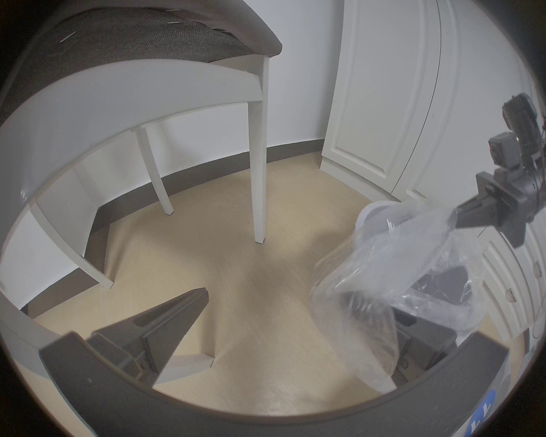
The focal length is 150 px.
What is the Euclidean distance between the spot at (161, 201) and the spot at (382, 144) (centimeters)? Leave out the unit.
86.8

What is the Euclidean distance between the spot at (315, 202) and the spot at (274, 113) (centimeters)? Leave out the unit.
48.6

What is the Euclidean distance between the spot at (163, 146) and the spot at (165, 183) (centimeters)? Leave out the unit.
15.2

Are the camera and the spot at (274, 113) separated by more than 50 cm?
Yes

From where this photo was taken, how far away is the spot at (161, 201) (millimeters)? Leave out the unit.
447

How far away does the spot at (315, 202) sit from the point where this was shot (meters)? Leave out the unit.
0.582

